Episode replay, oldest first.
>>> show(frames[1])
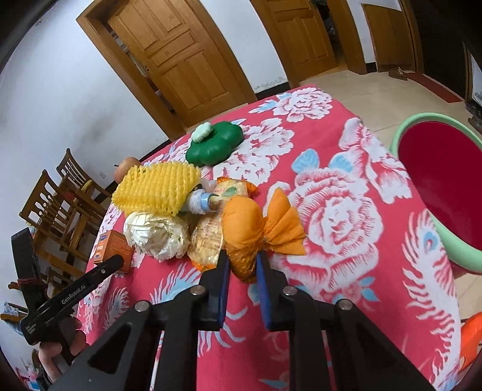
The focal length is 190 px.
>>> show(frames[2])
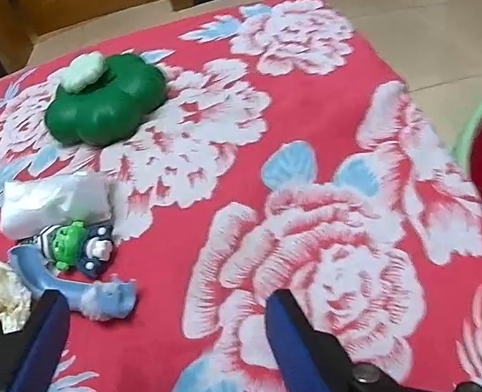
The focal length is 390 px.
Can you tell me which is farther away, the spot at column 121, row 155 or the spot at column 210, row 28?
The spot at column 210, row 28.

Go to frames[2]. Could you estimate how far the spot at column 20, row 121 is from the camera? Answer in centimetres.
Around 30.8 centimeters.

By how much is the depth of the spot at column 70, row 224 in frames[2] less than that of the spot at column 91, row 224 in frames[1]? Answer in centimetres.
126.4 centimeters.

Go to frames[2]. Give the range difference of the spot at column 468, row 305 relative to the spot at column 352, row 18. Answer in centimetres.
Around -124.1 centimeters.

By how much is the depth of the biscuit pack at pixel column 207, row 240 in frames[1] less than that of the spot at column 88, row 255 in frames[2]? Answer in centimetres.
2.5 centimeters.

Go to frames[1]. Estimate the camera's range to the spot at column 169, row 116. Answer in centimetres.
Around 170.7 centimeters.

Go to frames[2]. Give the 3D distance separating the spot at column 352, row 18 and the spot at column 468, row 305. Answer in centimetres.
Around 149.0 centimeters.

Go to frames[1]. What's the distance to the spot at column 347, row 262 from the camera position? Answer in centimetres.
Around 11.6 centimeters.

